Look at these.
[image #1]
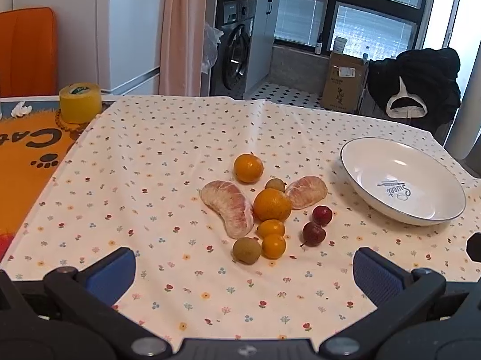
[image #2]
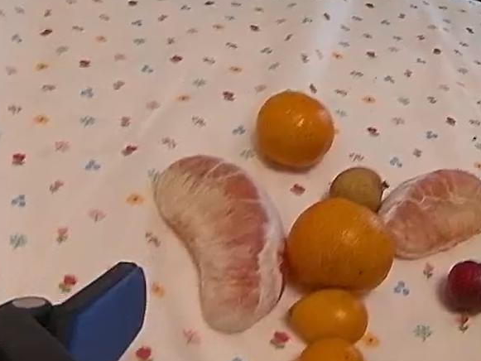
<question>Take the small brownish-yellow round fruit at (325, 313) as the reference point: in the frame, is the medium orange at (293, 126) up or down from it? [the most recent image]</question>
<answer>Up.</answer>
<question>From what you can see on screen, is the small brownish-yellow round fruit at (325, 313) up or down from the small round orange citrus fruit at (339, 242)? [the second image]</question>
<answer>Down.</answer>
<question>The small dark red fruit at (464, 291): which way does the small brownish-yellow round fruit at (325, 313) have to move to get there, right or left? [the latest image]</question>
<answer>Right.</answer>
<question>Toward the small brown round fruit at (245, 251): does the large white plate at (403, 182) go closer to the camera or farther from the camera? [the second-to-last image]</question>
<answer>Closer.</answer>
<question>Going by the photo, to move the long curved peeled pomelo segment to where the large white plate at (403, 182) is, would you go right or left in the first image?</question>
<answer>Right.</answer>
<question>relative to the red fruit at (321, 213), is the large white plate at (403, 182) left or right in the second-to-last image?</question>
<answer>Right.</answer>
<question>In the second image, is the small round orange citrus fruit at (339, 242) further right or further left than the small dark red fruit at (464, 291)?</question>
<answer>Left.</answer>
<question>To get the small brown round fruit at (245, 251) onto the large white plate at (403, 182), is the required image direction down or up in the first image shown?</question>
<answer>Up.</answer>
